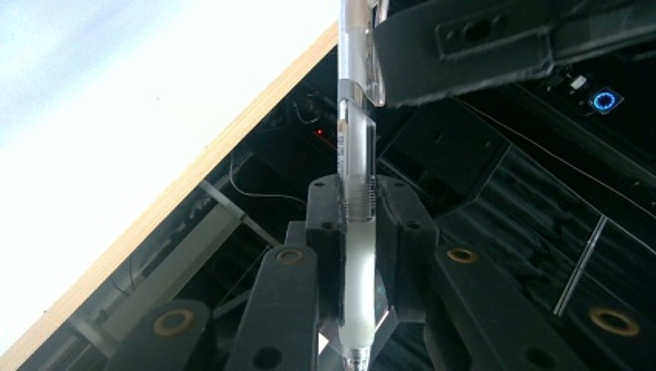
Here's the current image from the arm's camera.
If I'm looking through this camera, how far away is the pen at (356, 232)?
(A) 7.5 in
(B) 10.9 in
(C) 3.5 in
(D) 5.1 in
(C) 3.5 in

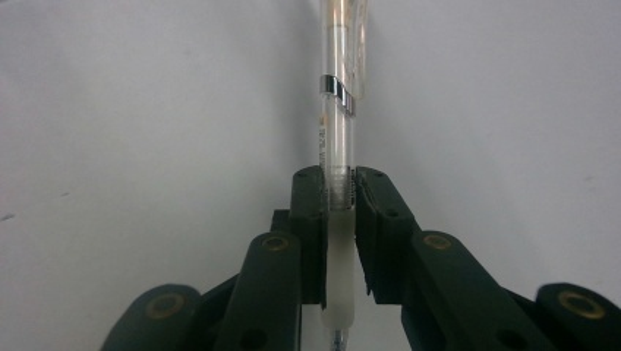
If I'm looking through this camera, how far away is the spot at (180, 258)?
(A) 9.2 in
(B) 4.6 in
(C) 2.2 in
(B) 4.6 in

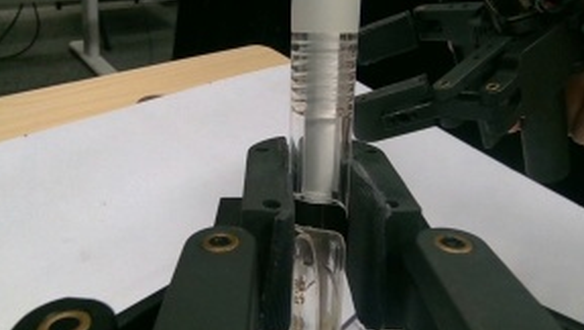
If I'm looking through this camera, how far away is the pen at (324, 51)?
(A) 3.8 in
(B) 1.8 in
(A) 3.8 in

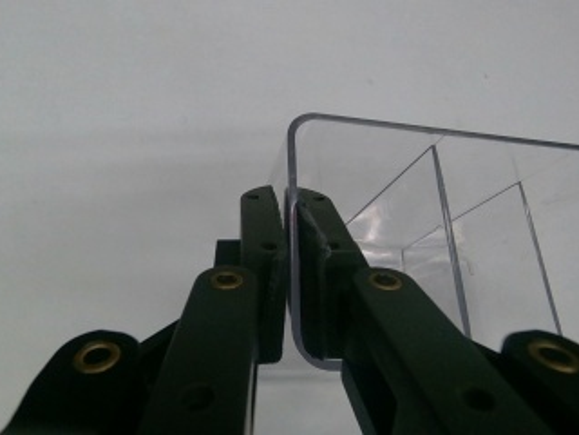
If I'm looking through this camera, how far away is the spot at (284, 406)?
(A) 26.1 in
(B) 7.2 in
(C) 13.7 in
(B) 7.2 in

